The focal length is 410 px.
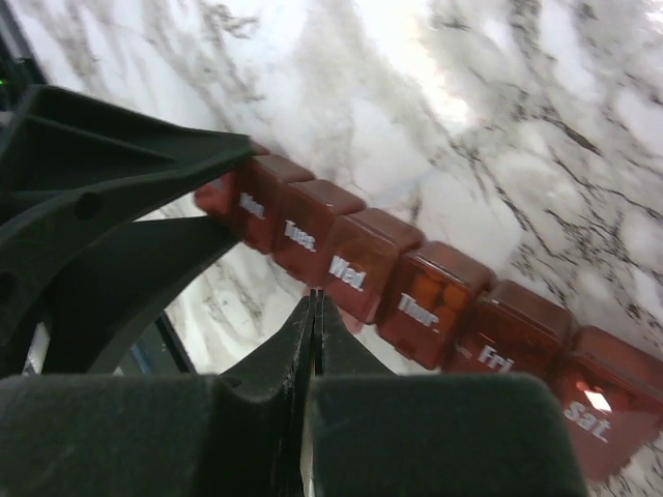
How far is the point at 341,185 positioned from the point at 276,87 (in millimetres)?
54

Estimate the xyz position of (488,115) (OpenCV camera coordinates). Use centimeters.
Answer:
(5.0, -4.3, 13.0)

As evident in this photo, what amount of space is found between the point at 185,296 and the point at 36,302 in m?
0.153

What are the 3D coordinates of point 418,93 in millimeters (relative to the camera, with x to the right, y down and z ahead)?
(29, -55, 142)

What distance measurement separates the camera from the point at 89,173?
0.443ft

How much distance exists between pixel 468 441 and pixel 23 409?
0.117 feet

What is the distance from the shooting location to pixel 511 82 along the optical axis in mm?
123

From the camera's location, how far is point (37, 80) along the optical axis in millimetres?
341

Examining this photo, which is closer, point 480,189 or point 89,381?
point 89,381

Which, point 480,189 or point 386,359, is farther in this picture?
point 386,359

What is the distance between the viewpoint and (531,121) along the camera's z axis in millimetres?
123

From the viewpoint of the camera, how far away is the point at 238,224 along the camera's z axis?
18.8cm

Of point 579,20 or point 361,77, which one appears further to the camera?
point 361,77

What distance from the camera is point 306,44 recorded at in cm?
16.4

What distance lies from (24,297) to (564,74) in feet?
0.512

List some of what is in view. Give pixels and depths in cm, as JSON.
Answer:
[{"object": "pills", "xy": [434, 291], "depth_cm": 13.6}]

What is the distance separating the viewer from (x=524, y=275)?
13.9 centimetres

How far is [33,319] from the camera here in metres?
0.139
